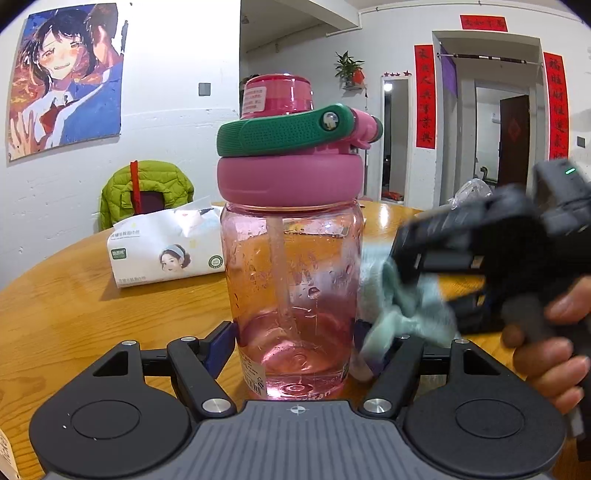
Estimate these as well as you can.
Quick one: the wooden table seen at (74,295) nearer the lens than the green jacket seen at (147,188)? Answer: yes
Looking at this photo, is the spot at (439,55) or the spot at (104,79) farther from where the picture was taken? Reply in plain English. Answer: The spot at (439,55) lies farther out.
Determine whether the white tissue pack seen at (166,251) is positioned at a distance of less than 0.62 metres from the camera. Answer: yes
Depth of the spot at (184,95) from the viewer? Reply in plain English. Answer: 1.7 metres, roughly.
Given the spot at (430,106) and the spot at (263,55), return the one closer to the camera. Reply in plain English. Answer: The spot at (430,106) is closer.
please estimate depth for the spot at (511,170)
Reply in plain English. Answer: Approximately 2.7 metres.
